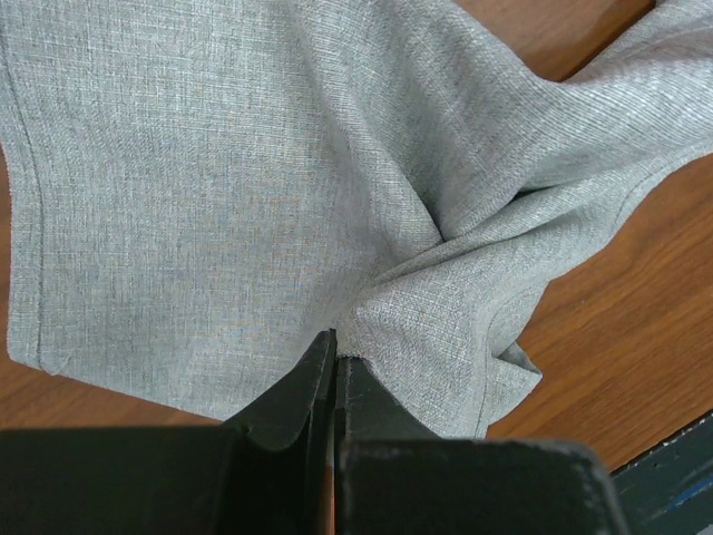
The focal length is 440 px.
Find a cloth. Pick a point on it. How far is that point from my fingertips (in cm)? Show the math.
Where the fingertips would meet: pixel (339, 343), depth ≈ 14.8 cm
Cloth: pixel (246, 177), depth ≈ 19.4 cm
Forward = object depth − fingertip depth = 19.4 − 14.8 = 4.6 cm
Right of the fingertips ≈ -4.4 cm
Down from the fingertips ≈ -6.6 cm
Distance = √(forward² + right² + down²) = √(4.6² + (-4.4)² + (-6.6)²) = 9.2 cm
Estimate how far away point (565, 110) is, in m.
0.147
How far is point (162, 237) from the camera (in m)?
0.197
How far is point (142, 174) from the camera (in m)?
0.187
